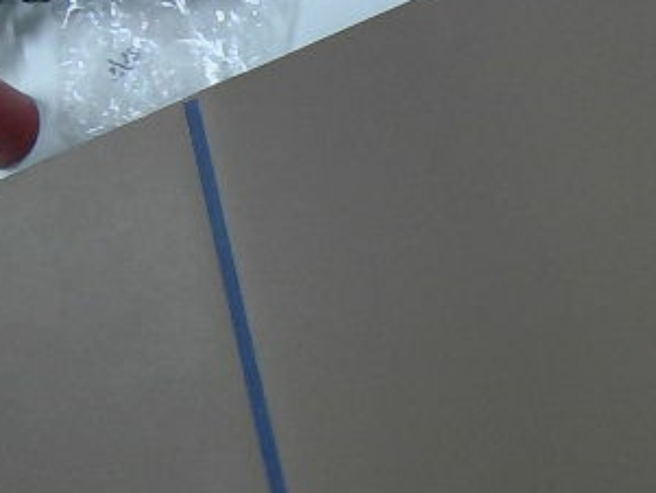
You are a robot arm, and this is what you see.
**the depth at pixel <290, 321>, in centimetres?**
58.4

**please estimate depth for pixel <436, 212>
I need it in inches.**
22.2

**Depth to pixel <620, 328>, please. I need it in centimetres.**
50.4

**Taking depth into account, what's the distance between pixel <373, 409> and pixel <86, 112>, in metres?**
0.391

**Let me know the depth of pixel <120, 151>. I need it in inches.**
26.2

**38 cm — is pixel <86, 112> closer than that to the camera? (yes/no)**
no

